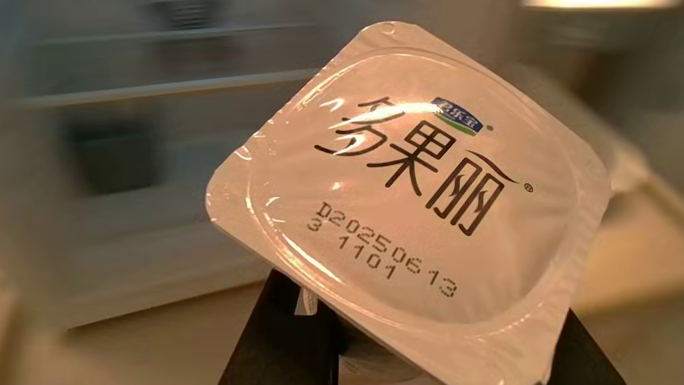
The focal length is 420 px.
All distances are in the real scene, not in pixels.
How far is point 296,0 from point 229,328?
365 mm

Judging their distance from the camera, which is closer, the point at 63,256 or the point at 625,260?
the point at 63,256

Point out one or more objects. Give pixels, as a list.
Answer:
- cup [411,202]

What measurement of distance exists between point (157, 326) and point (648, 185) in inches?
27.75

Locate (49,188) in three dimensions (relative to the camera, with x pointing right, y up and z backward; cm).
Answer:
(-25.8, 0.3, -38.1)

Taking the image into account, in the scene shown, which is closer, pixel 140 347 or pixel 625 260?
pixel 140 347

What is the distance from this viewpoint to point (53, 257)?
37.2 cm

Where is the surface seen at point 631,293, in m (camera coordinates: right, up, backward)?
(0.363, -0.126, -0.503)

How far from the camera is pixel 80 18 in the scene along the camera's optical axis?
439 mm

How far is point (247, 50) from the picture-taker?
1.665ft

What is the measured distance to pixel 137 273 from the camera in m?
0.415

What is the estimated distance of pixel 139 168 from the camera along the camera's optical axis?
47.8cm

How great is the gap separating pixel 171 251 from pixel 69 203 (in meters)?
0.107

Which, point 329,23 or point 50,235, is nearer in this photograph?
point 50,235

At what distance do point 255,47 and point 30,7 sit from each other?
0.210 meters

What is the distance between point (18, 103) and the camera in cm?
34.1

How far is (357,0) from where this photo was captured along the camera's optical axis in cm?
44.2

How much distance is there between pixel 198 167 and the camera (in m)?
0.523
